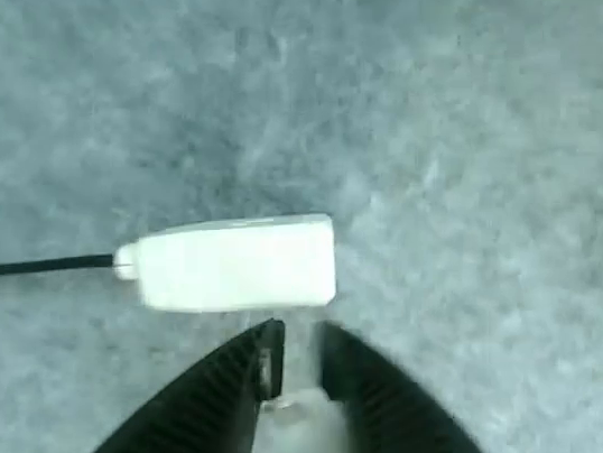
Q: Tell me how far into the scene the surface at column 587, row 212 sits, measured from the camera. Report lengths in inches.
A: 5.3 in
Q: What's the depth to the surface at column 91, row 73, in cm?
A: 12.7 cm
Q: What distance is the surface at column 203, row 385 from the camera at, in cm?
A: 10.2 cm
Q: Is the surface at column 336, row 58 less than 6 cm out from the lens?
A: No
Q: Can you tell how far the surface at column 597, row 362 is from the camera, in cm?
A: 15.7 cm
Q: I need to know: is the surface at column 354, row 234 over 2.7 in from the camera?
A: Yes
